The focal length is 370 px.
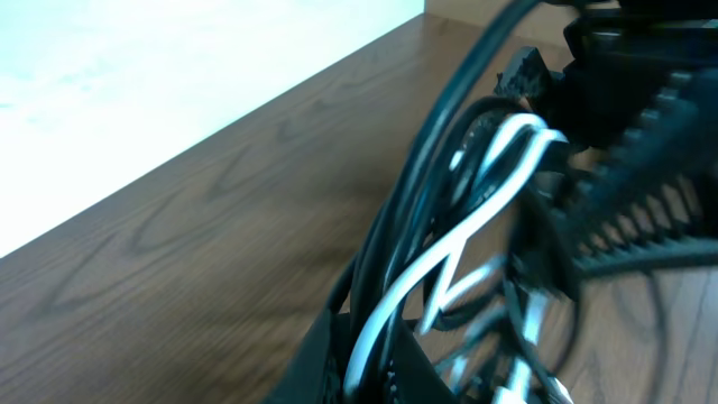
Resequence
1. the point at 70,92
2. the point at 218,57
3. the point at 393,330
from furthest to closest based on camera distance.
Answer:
the point at 218,57
the point at 70,92
the point at 393,330

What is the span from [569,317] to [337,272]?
22.7cm

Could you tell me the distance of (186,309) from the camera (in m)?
0.346

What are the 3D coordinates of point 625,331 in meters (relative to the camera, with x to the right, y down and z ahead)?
(0.242, 0.119, 0.331)

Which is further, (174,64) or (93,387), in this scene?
(174,64)

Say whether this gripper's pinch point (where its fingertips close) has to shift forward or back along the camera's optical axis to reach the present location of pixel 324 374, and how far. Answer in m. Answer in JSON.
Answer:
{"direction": "back", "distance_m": 0.033}

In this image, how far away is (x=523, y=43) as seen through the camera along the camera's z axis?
771mm

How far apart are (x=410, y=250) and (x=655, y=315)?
38.5 centimetres

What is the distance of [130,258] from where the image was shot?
0.386 m

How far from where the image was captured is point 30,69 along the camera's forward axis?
33.9 cm

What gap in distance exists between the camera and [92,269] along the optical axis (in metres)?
0.376

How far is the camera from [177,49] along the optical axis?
439 mm

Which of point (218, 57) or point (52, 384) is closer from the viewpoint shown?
point (52, 384)

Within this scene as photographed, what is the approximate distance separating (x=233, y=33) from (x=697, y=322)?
615 mm

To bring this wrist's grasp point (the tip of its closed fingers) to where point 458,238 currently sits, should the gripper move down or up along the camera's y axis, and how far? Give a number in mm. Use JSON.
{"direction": "up", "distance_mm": 25}

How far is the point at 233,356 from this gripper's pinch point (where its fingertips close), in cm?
26.7

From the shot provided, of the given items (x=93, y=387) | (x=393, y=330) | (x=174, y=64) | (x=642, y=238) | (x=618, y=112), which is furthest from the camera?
(x=174, y=64)

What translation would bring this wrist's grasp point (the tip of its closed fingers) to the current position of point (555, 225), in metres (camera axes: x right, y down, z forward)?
(0.066, -0.026, 0.026)

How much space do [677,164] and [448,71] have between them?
0.630 meters

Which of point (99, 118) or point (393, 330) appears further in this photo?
point (99, 118)

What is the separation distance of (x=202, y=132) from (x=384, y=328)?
518mm

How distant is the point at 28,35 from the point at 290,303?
1.123 ft

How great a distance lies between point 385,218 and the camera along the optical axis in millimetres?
84

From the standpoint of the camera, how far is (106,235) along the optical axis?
0.408 meters

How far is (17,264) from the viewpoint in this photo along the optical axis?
1.247 ft

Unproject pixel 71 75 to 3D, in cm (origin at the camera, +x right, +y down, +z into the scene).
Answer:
(-29.4, -12.8, 36.5)

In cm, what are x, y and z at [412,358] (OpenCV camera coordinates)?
(0.9, 2.9, 6.8)
